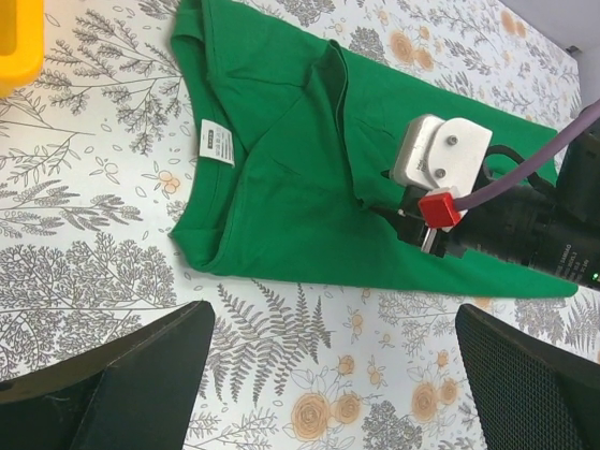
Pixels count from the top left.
Want the yellow tray @ <19, 24> closer to the image centre? Push it from which side, left or right?
Left.
Which half of the photo could you skip when looking for the part of the yellow tray @ <19, 24>, right or left?
Right.
